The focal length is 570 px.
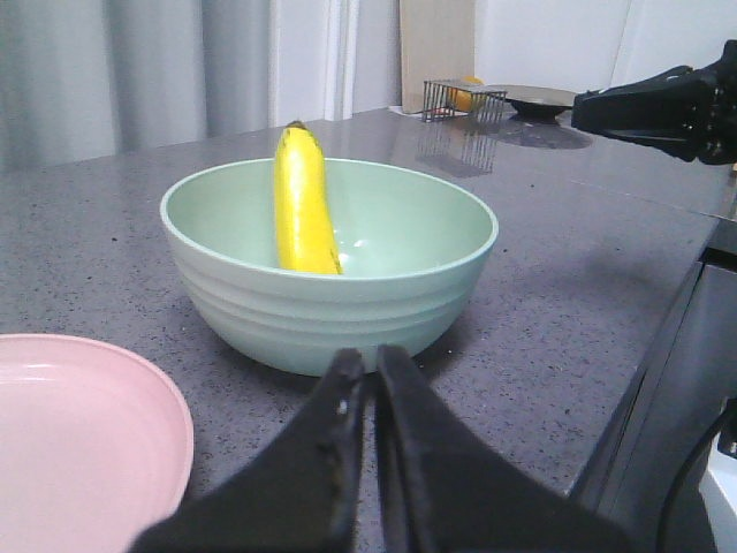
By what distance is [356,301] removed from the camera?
10.45 inches

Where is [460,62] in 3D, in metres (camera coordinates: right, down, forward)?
(0.196, -0.412, 1.233)

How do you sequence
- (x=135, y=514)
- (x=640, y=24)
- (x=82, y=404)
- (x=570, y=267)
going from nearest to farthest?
(x=135, y=514) → (x=82, y=404) → (x=570, y=267) → (x=640, y=24)

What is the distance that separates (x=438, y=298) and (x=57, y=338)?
203 millimetres

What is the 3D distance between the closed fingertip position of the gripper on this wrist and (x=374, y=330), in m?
0.163

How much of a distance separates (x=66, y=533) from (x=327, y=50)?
32.92 inches

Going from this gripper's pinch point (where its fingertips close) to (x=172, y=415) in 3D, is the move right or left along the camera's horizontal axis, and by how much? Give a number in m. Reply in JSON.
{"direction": "left", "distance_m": 0.094}

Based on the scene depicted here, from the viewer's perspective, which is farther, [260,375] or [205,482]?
[260,375]

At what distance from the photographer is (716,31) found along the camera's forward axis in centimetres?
105.2

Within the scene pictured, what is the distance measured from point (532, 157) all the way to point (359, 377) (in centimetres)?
87.2

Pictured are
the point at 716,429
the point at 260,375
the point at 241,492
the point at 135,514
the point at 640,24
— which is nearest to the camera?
the point at 241,492

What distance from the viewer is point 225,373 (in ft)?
1.086

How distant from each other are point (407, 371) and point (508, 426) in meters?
0.244

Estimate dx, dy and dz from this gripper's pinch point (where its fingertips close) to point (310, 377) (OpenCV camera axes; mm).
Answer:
(-34, 40, 218)

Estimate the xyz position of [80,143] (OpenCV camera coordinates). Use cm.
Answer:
(-34.4, -13.1, 68.2)

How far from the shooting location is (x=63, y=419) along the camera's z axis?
0.278m

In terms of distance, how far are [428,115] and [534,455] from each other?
0.905m

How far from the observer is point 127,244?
465 mm

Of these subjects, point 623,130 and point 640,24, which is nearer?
point 623,130

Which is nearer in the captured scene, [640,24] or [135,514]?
[135,514]

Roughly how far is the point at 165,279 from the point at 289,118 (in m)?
0.564

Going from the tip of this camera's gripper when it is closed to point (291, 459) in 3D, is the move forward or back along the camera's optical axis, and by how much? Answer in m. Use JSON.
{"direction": "back", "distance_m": 0.045}

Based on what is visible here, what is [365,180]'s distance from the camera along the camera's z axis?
0.438 m

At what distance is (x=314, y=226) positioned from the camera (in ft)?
1.264

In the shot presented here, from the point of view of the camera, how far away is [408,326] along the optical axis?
288 millimetres

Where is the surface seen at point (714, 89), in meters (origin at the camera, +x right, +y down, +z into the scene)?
(0.202, -0.096, 0.335)

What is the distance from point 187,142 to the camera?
0.757 metres
